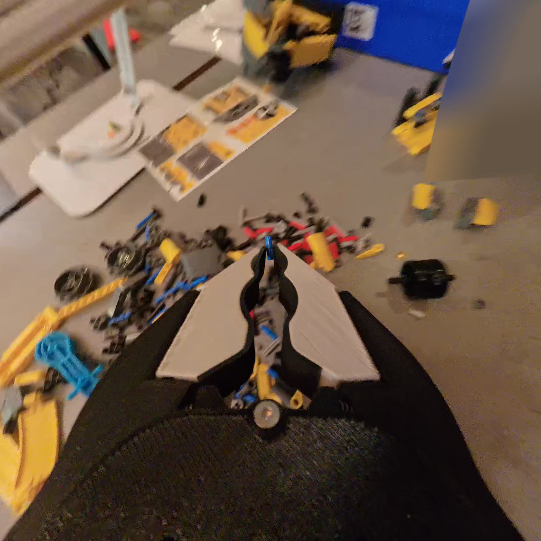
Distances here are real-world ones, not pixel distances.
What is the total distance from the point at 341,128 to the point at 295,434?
0.31m

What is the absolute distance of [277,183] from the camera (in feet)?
0.83

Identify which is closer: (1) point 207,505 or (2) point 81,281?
(1) point 207,505

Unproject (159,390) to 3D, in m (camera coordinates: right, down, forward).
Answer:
(-0.029, 0.032, 0.060)

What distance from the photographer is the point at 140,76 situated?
38.3cm

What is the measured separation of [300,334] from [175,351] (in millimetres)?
40

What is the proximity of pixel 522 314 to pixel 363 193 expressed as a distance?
0.16m

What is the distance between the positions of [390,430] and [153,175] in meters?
0.33

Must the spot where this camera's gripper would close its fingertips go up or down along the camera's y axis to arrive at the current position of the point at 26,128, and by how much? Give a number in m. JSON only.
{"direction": "up", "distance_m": 0.217}

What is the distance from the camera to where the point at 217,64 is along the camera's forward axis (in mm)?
364

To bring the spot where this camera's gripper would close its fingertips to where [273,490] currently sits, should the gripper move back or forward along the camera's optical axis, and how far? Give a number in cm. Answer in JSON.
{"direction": "back", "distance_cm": 11.1}

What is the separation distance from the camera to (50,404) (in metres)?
0.19

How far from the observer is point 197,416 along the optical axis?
0.05 meters

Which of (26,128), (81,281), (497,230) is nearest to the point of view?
(497,230)

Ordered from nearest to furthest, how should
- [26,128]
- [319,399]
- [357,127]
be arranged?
[319,399] → [357,127] → [26,128]

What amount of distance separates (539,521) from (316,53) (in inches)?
17.74

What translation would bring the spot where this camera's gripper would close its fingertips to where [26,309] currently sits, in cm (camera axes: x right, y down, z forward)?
(-25.3, 5.5, 8.3)

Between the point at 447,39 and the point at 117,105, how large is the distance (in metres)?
0.44

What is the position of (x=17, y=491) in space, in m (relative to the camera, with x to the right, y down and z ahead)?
(-0.180, 0.157, 0.162)

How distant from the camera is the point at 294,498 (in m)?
0.04

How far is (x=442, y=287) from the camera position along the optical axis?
0.16 meters

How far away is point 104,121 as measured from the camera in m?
0.34

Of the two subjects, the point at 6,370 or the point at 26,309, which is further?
the point at 26,309

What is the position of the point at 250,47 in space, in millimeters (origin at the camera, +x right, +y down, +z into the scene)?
(-25, -280, 284)

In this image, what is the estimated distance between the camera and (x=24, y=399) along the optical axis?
0.19 meters

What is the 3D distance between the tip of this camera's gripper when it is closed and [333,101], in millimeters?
260

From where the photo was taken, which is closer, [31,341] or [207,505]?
[207,505]
